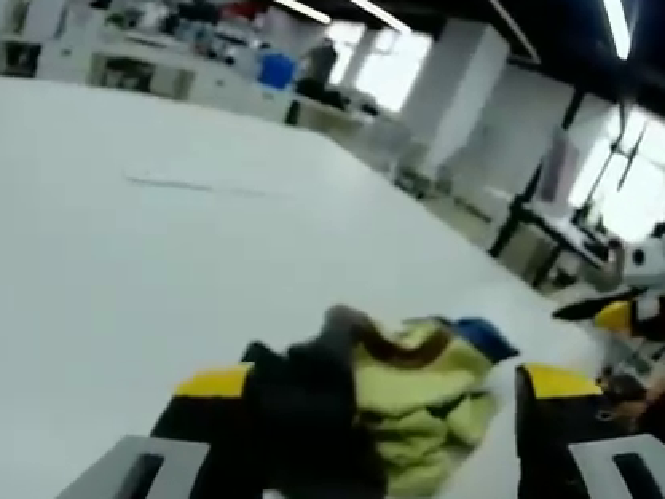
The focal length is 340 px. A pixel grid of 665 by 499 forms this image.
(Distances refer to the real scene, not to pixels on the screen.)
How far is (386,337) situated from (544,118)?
4.815 meters

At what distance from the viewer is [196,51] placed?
176.79 inches

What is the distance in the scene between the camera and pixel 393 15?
4551 mm

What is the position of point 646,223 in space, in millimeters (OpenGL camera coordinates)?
(3682, 235, -2716)

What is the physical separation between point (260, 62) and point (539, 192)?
7.849ft

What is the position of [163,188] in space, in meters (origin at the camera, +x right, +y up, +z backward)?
(-0.251, 0.083, -0.448)

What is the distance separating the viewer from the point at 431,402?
0.723 feet

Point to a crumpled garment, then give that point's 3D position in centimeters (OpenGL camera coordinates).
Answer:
(404, 402), at (4.6, -10.6, -21.2)

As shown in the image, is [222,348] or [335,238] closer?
[222,348]

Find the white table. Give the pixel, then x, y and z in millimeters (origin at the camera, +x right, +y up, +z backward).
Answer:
(101,267), at (-226, -21, -272)

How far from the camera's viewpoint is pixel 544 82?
3.600 metres

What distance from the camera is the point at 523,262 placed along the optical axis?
5.908 feet

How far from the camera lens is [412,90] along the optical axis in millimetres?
4161

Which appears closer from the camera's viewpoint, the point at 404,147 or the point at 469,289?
the point at 469,289

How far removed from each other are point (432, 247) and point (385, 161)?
7.231ft

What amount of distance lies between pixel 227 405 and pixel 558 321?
692 mm

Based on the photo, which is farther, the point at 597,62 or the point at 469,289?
the point at 597,62

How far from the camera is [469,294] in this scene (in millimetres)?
531

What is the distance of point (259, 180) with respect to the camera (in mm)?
614
